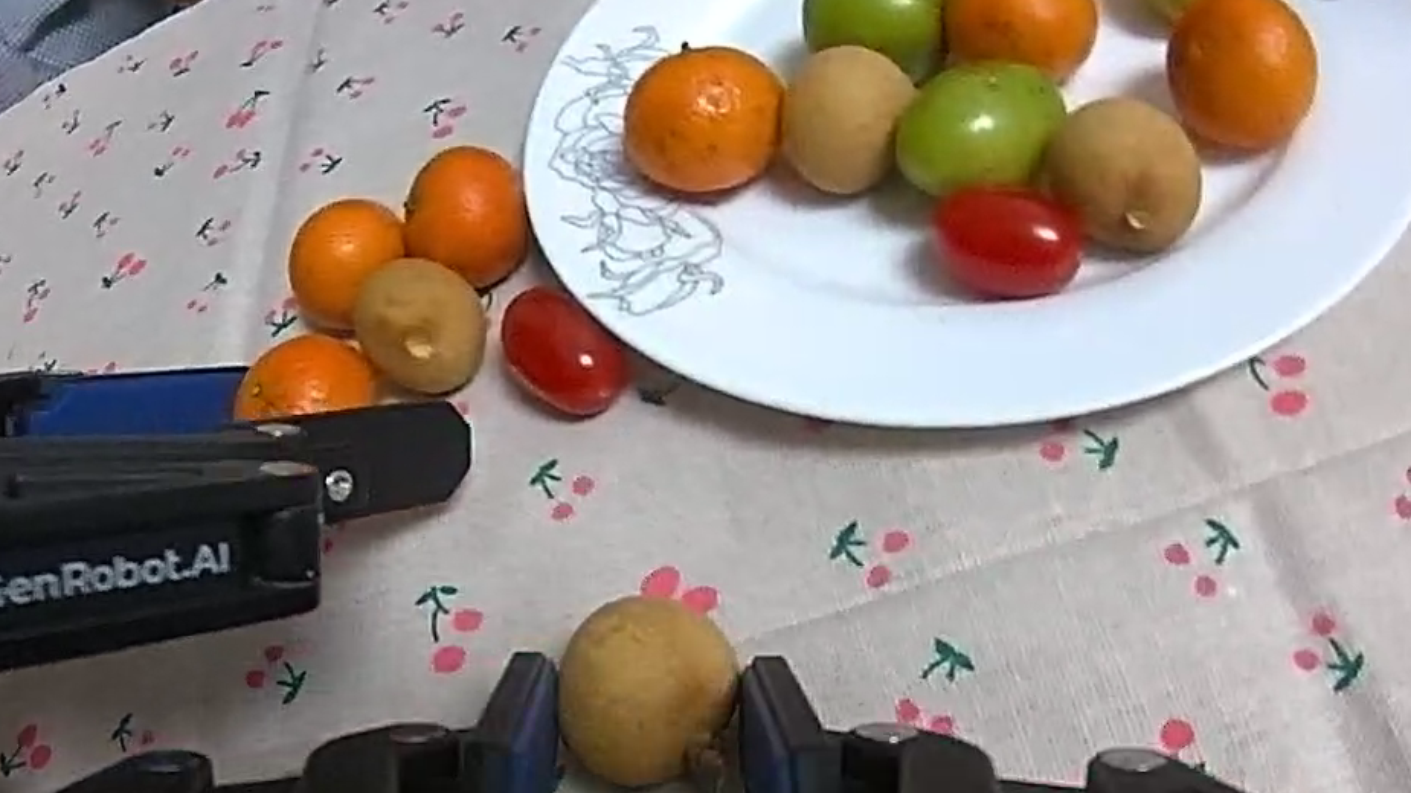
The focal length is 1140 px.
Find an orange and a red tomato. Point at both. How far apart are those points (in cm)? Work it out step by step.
Orange: pixel (1237, 54), depth ≈ 17.8 cm
Red tomato: pixel (1001, 240), depth ≈ 18.6 cm
Offset across the image ≈ 5.8 cm
Depth offset = 18.6 - 17.8 = 0.8 cm
Straight-line distance = sqrt(offset across the image^2 + depth offset^2) = sqrt(5.8^2 + 0.8^2) = 5.9 cm
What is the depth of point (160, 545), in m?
0.13
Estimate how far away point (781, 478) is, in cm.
19.5
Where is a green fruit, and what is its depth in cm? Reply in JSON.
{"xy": [890, 5], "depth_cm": 22.1}
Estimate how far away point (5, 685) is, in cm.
23.3
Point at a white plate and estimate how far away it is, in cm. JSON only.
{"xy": [772, 295], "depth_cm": 20.8}
